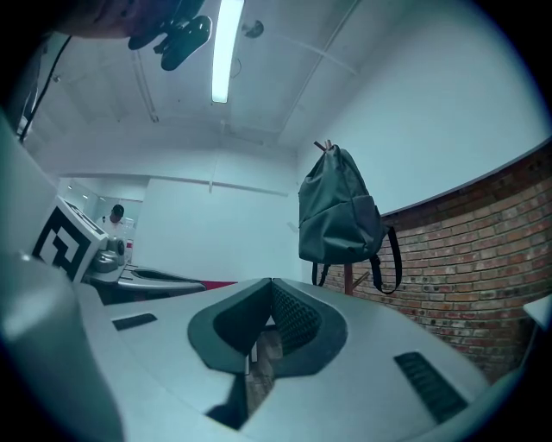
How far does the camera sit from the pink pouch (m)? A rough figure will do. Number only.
No pink pouch in view
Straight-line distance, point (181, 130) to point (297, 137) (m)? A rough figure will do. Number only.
2.12
